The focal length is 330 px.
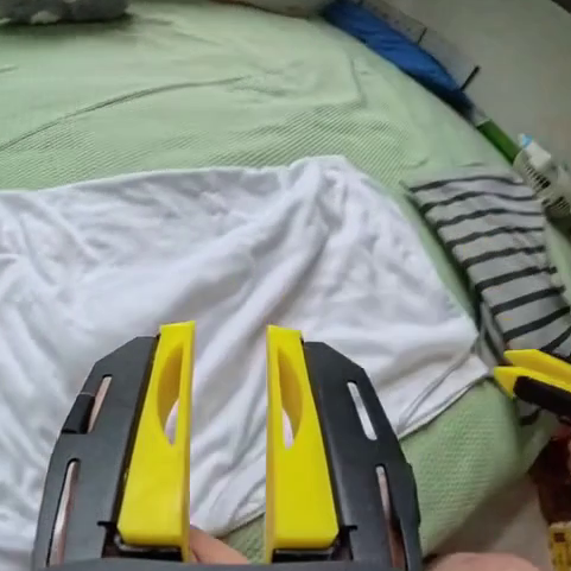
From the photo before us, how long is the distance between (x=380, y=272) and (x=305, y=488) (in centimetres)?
38.7

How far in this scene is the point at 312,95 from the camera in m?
0.69

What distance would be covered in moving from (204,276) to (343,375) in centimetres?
25.6

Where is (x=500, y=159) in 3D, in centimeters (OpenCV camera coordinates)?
(77.2, -47.1, 104.3)

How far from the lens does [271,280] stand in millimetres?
362

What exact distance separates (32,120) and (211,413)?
1.633 feet

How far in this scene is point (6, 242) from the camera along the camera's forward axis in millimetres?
257

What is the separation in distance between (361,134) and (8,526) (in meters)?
0.77

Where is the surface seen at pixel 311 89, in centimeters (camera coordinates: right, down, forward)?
(7.3, -45.8, 72.1)

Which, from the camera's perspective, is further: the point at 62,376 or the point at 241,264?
the point at 241,264

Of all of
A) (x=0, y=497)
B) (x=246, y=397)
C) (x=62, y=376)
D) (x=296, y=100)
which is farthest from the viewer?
(x=296, y=100)

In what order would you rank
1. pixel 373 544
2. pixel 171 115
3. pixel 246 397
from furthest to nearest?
pixel 171 115 → pixel 246 397 → pixel 373 544

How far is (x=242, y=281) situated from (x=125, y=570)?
1.033ft

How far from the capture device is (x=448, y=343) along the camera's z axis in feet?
1.33

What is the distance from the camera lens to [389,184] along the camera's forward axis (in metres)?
0.56

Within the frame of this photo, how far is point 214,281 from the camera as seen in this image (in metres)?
0.33

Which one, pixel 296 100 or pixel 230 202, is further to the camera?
pixel 296 100

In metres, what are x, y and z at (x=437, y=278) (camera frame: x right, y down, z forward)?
(0.218, -0.016, 0.458)

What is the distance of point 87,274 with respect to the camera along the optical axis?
0.28 m

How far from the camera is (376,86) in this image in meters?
0.91

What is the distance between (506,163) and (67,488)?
1418 millimetres

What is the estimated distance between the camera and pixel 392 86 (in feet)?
3.22

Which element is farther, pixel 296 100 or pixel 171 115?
pixel 296 100
